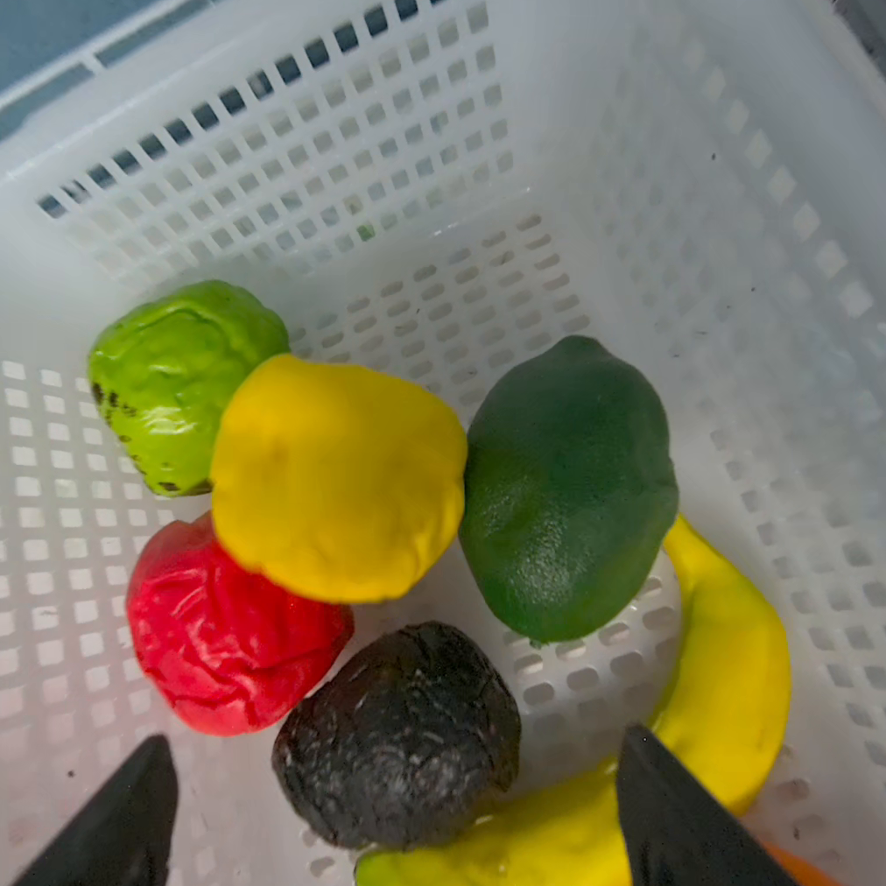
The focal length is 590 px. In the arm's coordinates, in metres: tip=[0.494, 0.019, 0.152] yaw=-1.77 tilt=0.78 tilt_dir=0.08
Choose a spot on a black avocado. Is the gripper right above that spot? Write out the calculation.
Black avocado: pixel (399, 744)
Spot straight below the gripper: (455, 686)
Error right in the image ≈ -0.016 m
Error up in the image ≈ -0.013 m
Image right, in the arm's axes = (cos(yaw), sin(yaw)) = (cos(-1.77), sin(-1.77)) = (-0.198, -0.980)
Image up, in the arm's axes = (-sin(yaw), cos(yaw)) = (0.980, -0.198)
Move = error right × image right + error up × image up = -0.016 × (-0.198, -0.980) + (-0.013) × (0.980, -0.198) = (-0.010, 0.018) m
Goal = tip + move = (0.494, 0.019) + (-0.010, 0.018) = (0.484, 0.037) m
Length of the move = √((-0.010)² + 0.018²) = 0.021 m
Lined up (within 0.02 m)? 0.021 ≥ 0.02, so no
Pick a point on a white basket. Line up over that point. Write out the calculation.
White basket: pixel (539, 117)
Spot straight below the gripper: (455, 686)
Error right in the image ≈ 0.036 m
Error up in the image ≈ 0.187 m
Image right, in the arm's axes = (cos(yaw), sin(yaw)) = (cos(-1.77), sin(-1.77)) = (-0.198, -0.980)
Image up, in the arm's axes = (-sin(yaw), cos(yaw)) = (0.980, -0.198)
Move = error right × image right + error up × image up = 0.036 × (-0.198, -0.980) + 0.187 × (0.980, -0.198) = (0.176, -0.072) m
Goal = tip + move = (0.494, 0.019) + (0.176, -0.072) = (0.670, -0.053) m
Length of the move = √(0.176² + (-0.072)²) = 0.190 m
Lined up to begin with (within 0.02 m)? 0.190 ≥ 0.02, so no
